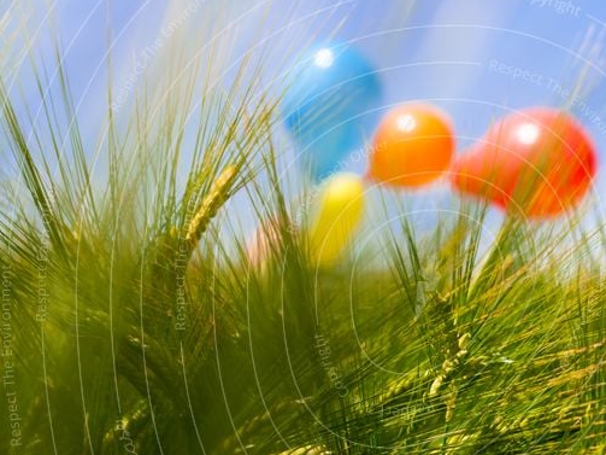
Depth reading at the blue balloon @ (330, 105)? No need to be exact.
2.5 meters
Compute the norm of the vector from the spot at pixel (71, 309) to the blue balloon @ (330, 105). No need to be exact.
0.8 meters
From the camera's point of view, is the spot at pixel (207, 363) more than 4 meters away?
No
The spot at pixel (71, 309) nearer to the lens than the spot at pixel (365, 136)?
Yes
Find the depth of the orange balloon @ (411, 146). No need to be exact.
2.6 meters
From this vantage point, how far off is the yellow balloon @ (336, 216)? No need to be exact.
2.4 meters
